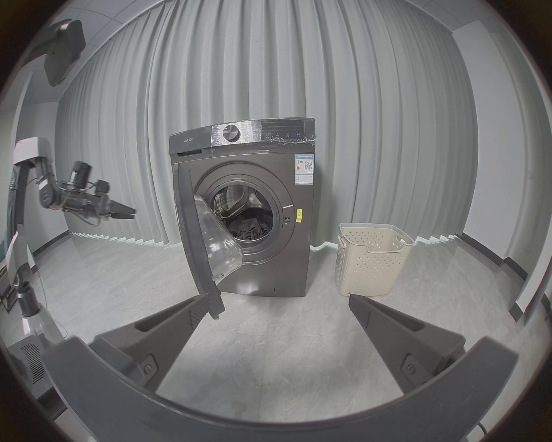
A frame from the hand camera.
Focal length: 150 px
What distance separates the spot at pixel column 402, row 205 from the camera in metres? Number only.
1.071

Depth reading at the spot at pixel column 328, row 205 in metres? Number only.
1.140

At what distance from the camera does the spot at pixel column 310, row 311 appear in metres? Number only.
0.681

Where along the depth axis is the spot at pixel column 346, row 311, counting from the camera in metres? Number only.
0.658

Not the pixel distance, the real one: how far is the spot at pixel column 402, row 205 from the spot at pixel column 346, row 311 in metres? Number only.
1.051

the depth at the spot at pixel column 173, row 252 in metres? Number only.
1.187

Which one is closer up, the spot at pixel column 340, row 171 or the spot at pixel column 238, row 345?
spot at pixel column 238, row 345

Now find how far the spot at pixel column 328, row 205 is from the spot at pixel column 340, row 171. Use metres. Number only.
0.278

